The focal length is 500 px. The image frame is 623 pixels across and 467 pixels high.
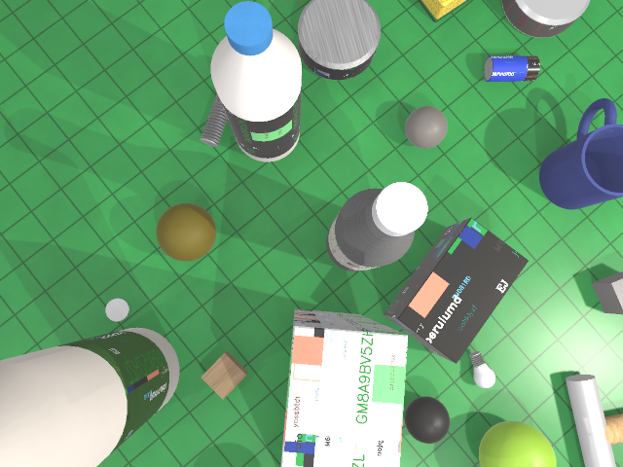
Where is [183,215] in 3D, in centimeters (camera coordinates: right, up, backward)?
(-11.8, 1.7, -45.9)

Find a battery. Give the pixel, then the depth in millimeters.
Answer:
[511, 68], 515 millimeters

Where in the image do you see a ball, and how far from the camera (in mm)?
[426,419], 459 mm

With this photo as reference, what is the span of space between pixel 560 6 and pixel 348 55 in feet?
0.751

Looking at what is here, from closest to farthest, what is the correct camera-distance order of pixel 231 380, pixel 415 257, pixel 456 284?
1. pixel 456 284
2. pixel 231 380
3. pixel 415 257

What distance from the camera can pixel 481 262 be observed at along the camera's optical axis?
1.453 feet

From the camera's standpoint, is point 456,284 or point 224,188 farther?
point 224,188

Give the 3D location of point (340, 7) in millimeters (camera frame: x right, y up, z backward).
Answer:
(29, 231, -506)

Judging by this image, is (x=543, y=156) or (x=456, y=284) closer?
(x=456, y=284)

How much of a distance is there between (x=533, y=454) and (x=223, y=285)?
328mm

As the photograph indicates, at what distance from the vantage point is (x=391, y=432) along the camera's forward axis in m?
0.281

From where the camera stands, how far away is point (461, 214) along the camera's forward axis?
0.523m

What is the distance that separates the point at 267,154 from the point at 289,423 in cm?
28.3

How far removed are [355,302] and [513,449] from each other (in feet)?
0.637

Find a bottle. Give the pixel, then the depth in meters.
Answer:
(258, 83), 0.351 meters

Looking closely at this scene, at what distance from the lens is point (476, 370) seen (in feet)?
1.613

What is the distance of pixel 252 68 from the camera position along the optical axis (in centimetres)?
34.0

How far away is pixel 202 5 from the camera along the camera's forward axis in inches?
21.19

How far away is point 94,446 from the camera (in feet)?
0.948

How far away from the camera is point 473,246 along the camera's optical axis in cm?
44.4
